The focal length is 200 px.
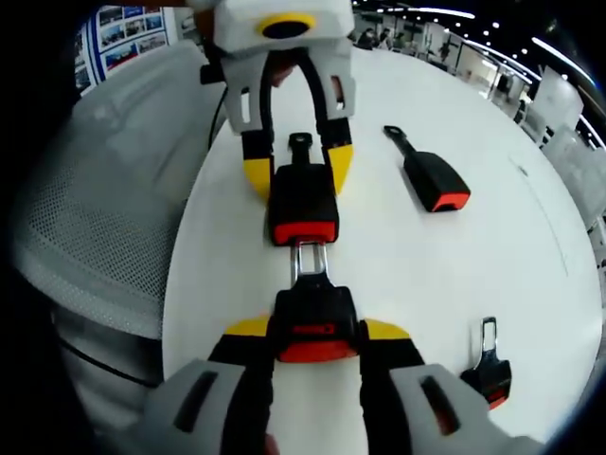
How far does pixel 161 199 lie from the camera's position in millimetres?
188

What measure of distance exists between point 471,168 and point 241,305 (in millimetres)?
334

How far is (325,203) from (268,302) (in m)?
0.082

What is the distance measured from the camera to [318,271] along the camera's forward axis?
0.476ft

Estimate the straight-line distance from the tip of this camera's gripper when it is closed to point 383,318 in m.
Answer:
0.048

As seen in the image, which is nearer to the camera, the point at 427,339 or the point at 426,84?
the point at 427,339

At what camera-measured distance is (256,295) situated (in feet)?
0.453

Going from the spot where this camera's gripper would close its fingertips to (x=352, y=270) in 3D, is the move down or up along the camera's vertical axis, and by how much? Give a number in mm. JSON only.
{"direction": "up", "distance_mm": 33}

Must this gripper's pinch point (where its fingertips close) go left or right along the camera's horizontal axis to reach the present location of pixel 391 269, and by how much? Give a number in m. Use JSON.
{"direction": "right", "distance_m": 0.060}

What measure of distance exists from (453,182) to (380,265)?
0.368ft

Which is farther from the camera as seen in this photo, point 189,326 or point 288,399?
point 189,326

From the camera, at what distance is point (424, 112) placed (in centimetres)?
30.2

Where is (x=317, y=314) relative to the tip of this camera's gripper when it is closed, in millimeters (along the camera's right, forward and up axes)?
(1, -16, 14)

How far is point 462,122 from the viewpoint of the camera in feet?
0.993

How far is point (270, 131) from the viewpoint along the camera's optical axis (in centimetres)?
13.3

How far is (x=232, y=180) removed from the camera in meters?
0.199

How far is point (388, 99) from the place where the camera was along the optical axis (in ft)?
1.060

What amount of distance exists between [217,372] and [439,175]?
0.217 metres

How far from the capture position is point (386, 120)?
265 millimetres

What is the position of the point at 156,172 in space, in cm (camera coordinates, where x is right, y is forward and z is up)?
(-19.1, 18.9, 7.4)

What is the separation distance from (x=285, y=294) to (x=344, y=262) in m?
0.053

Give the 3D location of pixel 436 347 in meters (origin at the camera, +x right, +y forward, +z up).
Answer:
(0.096, 0.110, -0.087)

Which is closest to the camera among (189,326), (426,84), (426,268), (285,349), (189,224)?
(285,349)

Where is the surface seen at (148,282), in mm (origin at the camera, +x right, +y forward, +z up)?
(-152, 139, -47)

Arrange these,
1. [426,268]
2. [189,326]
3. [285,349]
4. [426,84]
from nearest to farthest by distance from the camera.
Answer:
[285,349] < [189,326] < [426,268] < [426,84]

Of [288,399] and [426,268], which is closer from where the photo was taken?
[288,399]

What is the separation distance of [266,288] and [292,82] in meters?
0.453
